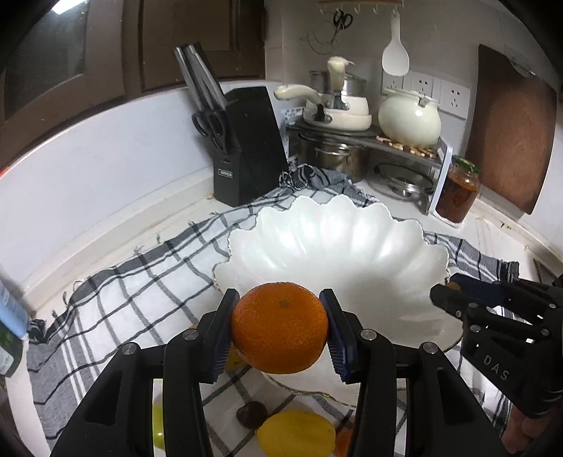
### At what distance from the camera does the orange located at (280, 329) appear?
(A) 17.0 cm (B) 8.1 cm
B

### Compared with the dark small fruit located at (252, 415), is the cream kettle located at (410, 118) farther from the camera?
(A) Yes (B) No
A

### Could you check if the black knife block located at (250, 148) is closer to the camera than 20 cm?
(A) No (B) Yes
A

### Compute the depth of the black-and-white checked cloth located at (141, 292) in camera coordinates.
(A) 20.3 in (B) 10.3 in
B

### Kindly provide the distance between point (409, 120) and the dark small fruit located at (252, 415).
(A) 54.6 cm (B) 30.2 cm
A

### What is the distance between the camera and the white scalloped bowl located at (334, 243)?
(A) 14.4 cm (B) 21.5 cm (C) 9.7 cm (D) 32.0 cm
D

